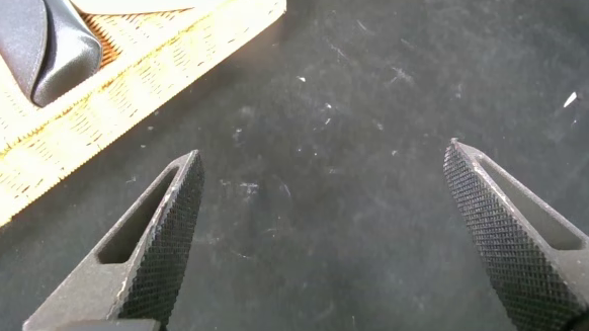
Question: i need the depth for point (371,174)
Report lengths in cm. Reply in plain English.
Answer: The camera depth at point (371,174) is 27.9 cm.

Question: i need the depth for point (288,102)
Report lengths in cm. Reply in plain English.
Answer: The camera depth at point (288,102) is 30.3 cm.

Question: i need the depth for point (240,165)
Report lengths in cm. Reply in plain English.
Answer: The camera depth at point (240,165) is 28.0 cm.

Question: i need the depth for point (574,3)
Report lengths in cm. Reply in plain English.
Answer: The camera depth at point (574,3) is 36.0 cm.

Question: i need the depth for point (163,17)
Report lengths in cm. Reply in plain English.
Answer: The camera depth at point (163,17) is 32.6 cm.

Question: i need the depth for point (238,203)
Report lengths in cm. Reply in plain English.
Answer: The camera depth at point (238,203) is 26.8 cm.

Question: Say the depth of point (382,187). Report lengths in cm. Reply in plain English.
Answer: The camera is separated from point (382,187) by 27.5 cm.

